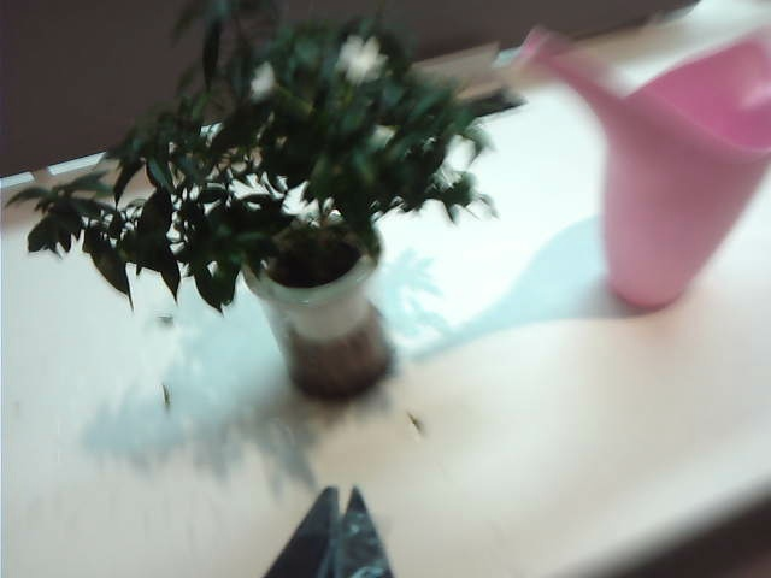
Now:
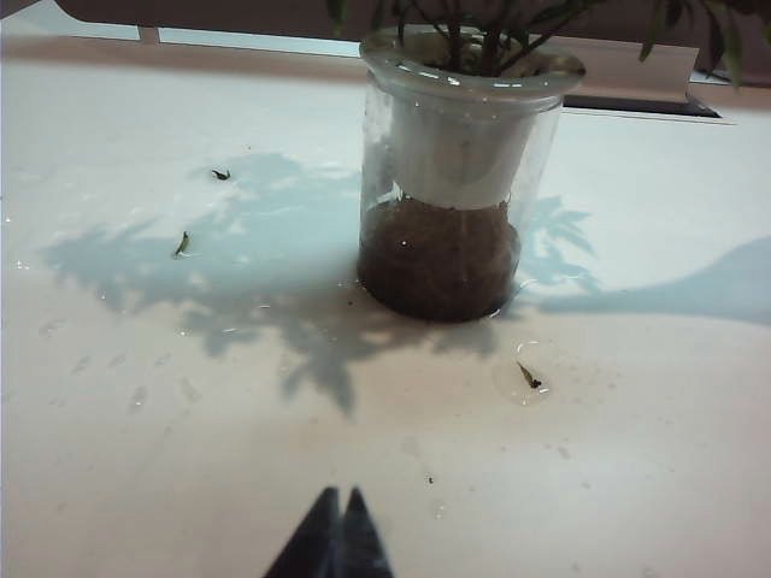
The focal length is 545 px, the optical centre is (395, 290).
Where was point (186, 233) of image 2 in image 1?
[163, 384]
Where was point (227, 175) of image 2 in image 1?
[170, 317]
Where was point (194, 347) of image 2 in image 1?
[208, 475]
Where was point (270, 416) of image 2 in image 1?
[270, 505]
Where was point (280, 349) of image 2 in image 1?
[259, 457]
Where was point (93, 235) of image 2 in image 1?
[102, 412]
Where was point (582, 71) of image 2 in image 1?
[379, 250]
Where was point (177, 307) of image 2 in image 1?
[184, 449]
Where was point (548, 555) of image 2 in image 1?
[439, 530]
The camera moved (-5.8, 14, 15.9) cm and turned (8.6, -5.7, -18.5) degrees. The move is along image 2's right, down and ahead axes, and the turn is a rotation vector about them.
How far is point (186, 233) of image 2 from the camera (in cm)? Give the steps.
In image 1: (163, 384)
Lens distortion: small
With the camera's turn undone = (163, 384) rotated by (-8.6, 5.7, 18.5) degrees = (188, 394)
Disparity in y = 394 - 233 = 161 px
Pixels from centre = 394 - 290 = 104 px
Depth = (focal length * move down - pixels from centre * move ahead) / disparity = (545 * 14 - 104 * 15.9) / 161 = (7630 - 1653.6) / 161 = 5976.4 / 161 = 37.1 cm
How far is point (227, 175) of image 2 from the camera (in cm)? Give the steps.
In image 1: (170, 317)
Lens distortion: small
With the camera's turn undone = (170, 317) rotated by (-8.6, 5.7, 18.5) degrees = (219, 333)
Disparity in y = 333 - 175 = 158 px
Pixels from centre = 333 - 290 = 43 px
Depth = (focal length * move down - pixels from centre * move ahead) / disparity = (545 * 14 - 43 * 15.9) / 158 = (7630 - 683.7) / 158 = 6946.3 / 158 = 44.0 cm
